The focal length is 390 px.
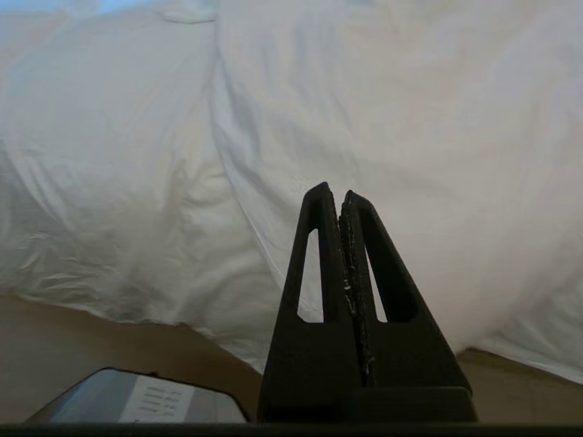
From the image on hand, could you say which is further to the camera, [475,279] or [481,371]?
[481,371]

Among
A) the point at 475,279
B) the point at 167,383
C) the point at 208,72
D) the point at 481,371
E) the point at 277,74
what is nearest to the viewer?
the point at 475,279

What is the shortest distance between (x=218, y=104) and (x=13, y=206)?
36.8cm

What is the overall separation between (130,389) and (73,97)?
44.9cm

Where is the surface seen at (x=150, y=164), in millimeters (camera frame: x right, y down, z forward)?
(-175, -68, 493)

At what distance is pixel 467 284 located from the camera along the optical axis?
0.34 metres

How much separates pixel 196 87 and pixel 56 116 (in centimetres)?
20.1

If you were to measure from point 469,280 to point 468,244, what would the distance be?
0.105 ft

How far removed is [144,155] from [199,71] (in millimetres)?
136

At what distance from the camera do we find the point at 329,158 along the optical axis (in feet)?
1.26

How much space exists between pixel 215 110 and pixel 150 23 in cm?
25.2

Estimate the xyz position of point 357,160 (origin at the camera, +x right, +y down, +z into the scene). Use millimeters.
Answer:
(64, -57, 374)

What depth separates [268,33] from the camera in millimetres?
473

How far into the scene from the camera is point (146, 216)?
0.50 meters

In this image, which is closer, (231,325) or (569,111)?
(569,111)

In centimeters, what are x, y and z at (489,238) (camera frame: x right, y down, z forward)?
(17.5, 1.8, 33.7)

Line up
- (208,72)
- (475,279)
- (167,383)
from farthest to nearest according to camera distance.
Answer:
(167,383)
(208,72)
(475,279)

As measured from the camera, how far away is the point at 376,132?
14.95 inches

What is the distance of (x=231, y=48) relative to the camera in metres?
0.48

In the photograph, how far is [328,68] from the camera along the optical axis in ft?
1.39

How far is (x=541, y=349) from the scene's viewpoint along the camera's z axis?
478mm

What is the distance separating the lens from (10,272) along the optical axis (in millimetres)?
682

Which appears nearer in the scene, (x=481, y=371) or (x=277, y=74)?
(x=277, y=74)
